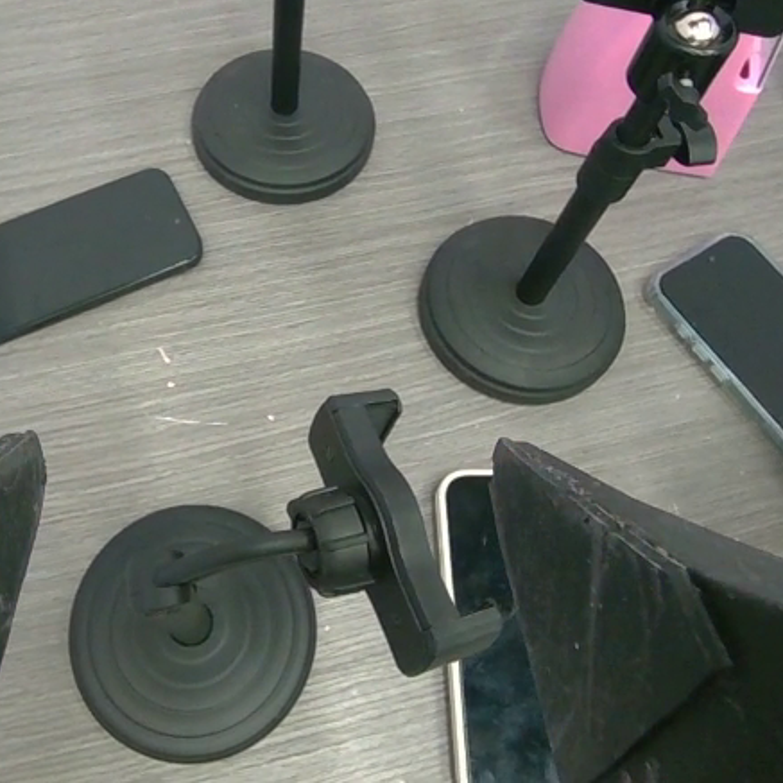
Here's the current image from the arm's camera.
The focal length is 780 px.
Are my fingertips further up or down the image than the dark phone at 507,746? The fingertips are further up in the image.
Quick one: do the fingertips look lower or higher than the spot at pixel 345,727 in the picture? In the picture, the fingertips appear higher than the spot at pixel 345,727.
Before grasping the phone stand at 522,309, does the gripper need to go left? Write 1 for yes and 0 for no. 0
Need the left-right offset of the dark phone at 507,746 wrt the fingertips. From here, 10.4 centimeters right.
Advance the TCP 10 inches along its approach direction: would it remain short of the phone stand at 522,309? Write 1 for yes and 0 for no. 0
